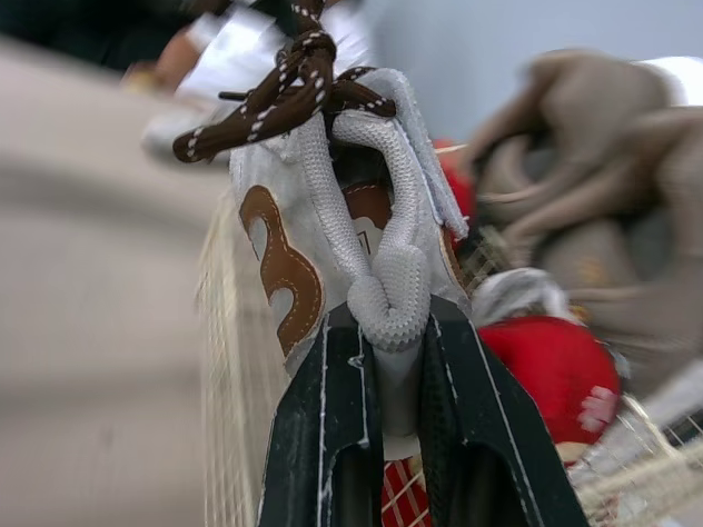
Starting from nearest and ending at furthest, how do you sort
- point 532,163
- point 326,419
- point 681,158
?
point 326,419 < point 681,158 < point 532,163

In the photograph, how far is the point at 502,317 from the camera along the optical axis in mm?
214

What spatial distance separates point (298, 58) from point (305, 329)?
63mm

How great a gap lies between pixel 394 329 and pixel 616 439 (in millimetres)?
140

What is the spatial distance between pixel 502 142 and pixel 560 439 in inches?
7.14

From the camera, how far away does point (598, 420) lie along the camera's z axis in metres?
0.158

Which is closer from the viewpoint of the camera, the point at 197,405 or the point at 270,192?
the point at 270,192

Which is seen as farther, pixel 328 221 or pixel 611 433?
pixel 611 433

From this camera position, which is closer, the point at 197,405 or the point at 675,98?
the point at 675,98

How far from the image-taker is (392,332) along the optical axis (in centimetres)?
7.2

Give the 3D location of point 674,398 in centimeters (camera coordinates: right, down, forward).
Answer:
(12.8, 5.3, 16.9)

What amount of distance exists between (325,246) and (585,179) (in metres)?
0.175

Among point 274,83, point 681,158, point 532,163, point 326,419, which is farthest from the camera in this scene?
point 532,163

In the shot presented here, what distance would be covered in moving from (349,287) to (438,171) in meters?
0.038

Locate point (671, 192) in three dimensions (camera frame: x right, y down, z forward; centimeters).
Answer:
(11.4, -2.5, 15.3)

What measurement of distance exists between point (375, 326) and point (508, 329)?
0.107 meters

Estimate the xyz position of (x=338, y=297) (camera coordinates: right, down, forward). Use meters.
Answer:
(-0.003, 0.007, 0.097)

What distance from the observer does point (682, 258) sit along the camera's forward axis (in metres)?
0.158

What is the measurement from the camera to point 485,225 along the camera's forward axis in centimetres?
25.0

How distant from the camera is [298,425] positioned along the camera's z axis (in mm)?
61

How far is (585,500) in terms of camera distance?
155 mm

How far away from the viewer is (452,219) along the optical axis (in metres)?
0.106

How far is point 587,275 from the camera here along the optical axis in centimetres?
20.3
